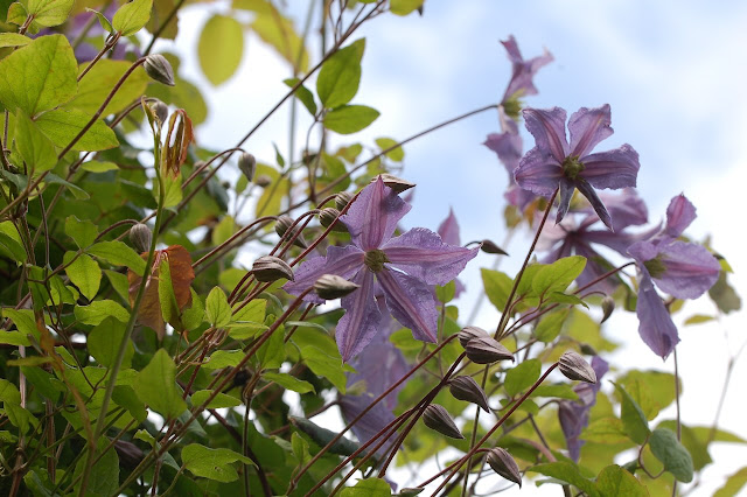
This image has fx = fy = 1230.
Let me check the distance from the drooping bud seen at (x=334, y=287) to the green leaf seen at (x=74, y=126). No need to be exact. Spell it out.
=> twelve centimetres
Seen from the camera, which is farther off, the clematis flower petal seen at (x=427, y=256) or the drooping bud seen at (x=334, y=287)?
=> the clematis flower petal
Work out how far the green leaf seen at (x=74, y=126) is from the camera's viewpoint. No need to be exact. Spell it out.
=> forty-seven centimetres
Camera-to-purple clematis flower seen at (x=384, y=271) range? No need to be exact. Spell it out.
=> fifty-one centimetres
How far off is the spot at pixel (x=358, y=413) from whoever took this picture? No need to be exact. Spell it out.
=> sixty centimetres
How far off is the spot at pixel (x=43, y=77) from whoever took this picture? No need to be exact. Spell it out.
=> forty-five centimetres
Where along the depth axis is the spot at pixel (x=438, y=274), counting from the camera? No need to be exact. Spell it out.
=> fifty centimetres
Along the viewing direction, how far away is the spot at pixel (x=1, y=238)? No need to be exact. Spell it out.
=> forty-six centimetres
